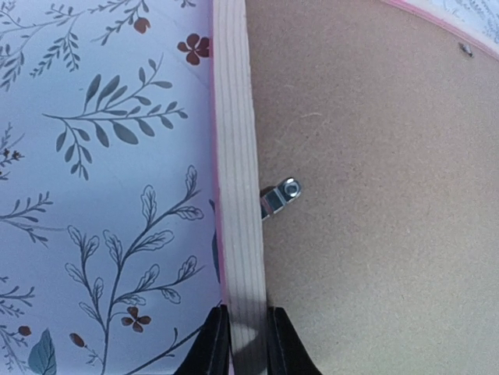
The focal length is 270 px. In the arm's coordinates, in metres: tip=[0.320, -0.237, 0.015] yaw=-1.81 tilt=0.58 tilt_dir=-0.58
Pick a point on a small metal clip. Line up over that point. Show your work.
Small metal clip: at (286, 191)
Where the gripper would land: (242, 308)
Gap right in the picture ≈ 0.019 m
Gap up in the picture ≈ 0.050 m
Picture right, in the arm's axes = (cos(yaw), sin(yaw)) = (cos(-1.81), sin(-1.81)) = (-0.237, -0.972)
Picture up, in the arm's axes = (-sin(yaw), cos(yaw)) = (0.972, -0.237)
Move = gap right × picture right + gap up × picture up = 0.019 × (-0.237, -0.972) + 0.050 × (0.972, -0.237) = (0.044, -0.030) m
Goal = tip + move = (0.320, -0.237) + (0.044, -0.030) = (0.364, -0.267) m
Length of the move = √(0.044² + (-0.030)²) = 0.053 m
Lined up before moving (within 0.02 m)? 0.053 ≥ 0.02, so no
